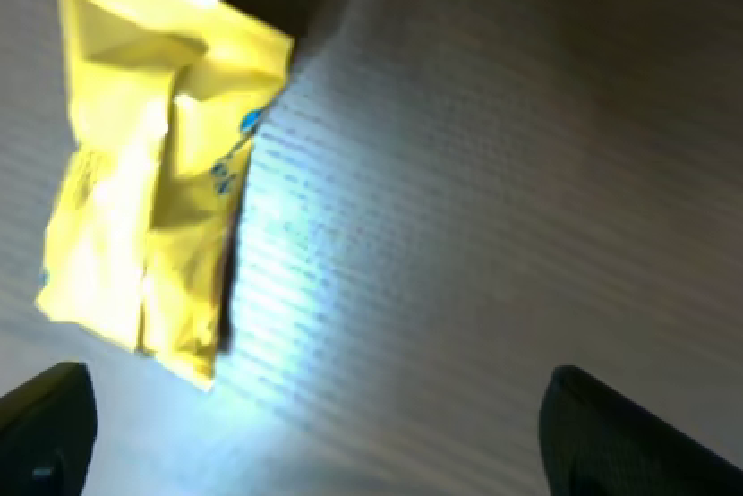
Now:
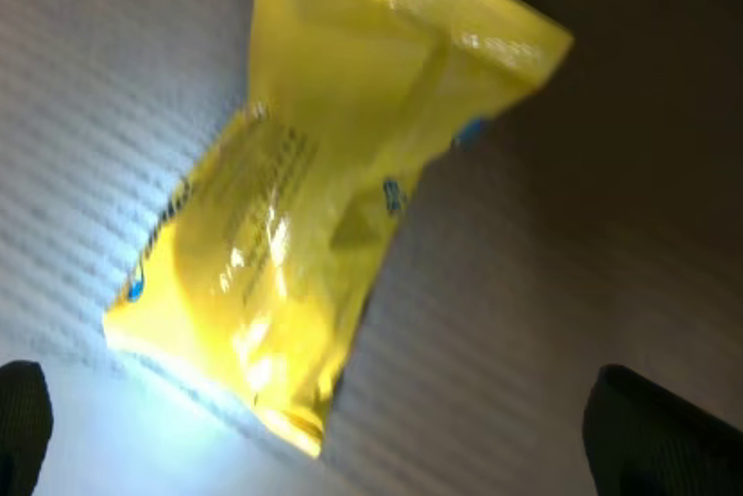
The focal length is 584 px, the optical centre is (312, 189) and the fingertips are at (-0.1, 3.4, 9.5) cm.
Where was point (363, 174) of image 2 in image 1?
[164, 170]
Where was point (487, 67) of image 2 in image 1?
[241, 68]
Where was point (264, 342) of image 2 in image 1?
[141, 308]
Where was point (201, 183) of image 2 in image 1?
[64, 190]
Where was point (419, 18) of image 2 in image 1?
[182, 37]
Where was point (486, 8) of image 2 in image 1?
[225, 21]
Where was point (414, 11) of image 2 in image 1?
[177, 32]
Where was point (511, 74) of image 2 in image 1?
[259, 70]
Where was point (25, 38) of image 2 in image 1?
out of view
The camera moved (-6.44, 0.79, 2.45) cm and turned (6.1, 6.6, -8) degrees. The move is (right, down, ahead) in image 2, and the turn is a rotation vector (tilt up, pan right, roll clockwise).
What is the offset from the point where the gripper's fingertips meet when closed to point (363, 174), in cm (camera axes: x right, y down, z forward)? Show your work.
Match in image 1: (164, 170)
Lens distortion: small
With the camera's turn undone = (164, 170) rotated by (-6.1, -6.6, 8) degrees = (90, 207)
Shift in x = 90 − 363 = -273 px
Pixels from centre = 90 − 312 = -222 px
Depth = (focal length × move right − pixels from centre × move ahead) ÷ shift = (584 × (-6.44) − (-222) × 2.45) ÷ (-273) = (-3760.96 − (-543.9)) ÷ (-273) = -3217.06 ÷ (-273) = 11.8 cm
Right of the camera = (x − centre x) × depth ÷ focal length = (363 − 312) × 11.8 ÷ 584 = 1.0 cm
Down from the camera = (y − centre y) × depth ÷ focal length = (174 − 189) × 11.8 ÷ 584 = -0.3 cm
From the fingertips = (right, down, depth) − fingertips = (1.0, -0.3, 11.8) − (-0.1, 3.4, 9.5) = (1.1, -3.7, 2.3) cm
Is that point where the fingertips would close? no
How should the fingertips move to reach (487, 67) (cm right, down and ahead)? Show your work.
Match in image 1: (241, 68)
Lens distortion: small
With the camera's turn undone = (241, 68) rotated by (-6.1, -6.6, 8) degrees = (187, 117)
Shift in x = 187 − 487 = -300 px
Pixels from centre = 187 − 312 = -125 px
Depth = (focal length × move right − pixels from centre × move ahead) ÷ shift = (584 × (-6.44) − (-125) × 2.45) ÷ (-300) = (-3760.96 − (-306.25)) ÷ (-300) = -3454.71 ÷ (-300) = 11.5 cm
Right of the camera = (x − centre x) × depth ÷ focal length = (487 − 312) × 11.5 ÷ 584 = 3.4 cm
Down from the camera = (y − centre y) × depth ÷ focal length = (67 − 189) × 11.5 ÷ 584 = -2.4 cm
From the fingertips = (right, down, depth) − fingertips = (3.4, -2.4, 11.5) − (-0.1, 3.4, 9.5) = (3.5, -5.8, 2.0) cm
Is that point where the fingertips would close? no
